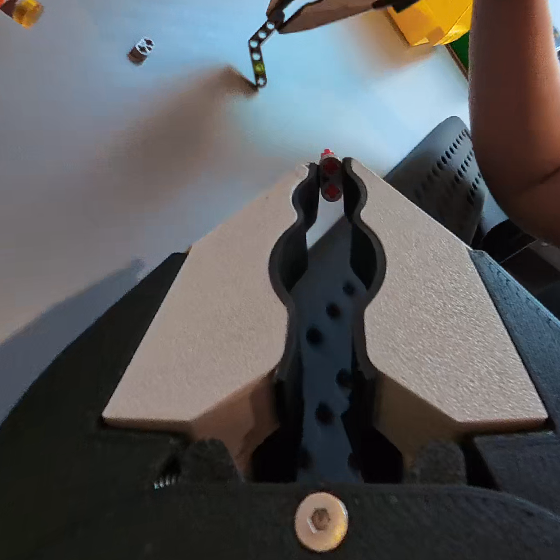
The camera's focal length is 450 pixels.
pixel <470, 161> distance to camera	48.0 cm
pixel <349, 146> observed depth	34.1 cm
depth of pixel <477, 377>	7.0 cm
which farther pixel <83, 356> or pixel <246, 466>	Pixel <246, 466>
